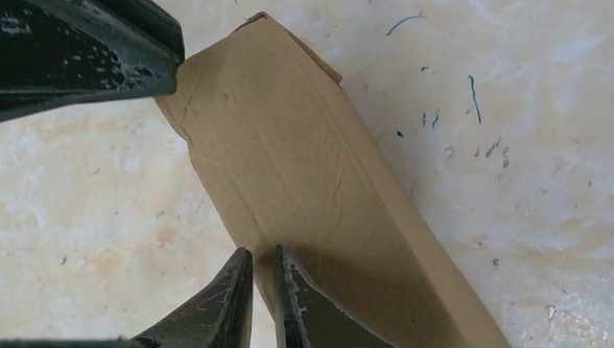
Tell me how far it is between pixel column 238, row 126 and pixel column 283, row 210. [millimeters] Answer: 33 mm.
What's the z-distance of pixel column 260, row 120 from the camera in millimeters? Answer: 156 mm.
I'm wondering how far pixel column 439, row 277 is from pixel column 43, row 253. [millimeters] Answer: 270 mm.
